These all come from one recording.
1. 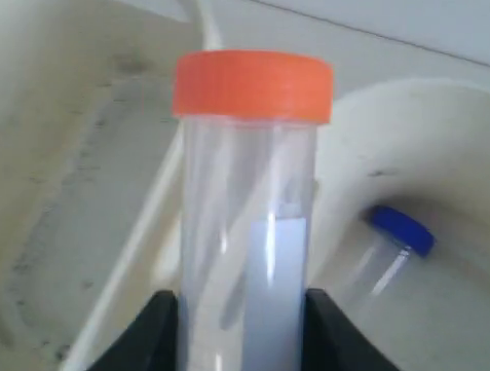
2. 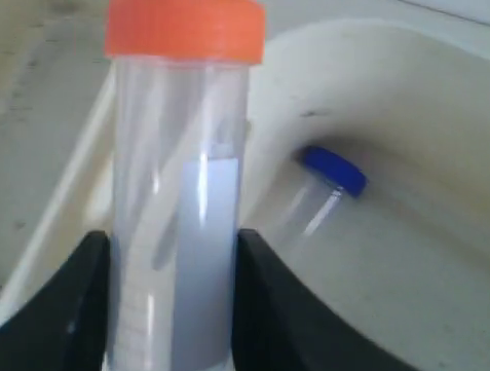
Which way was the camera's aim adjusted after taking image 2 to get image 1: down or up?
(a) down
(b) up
b
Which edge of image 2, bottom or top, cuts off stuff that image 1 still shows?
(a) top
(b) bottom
a
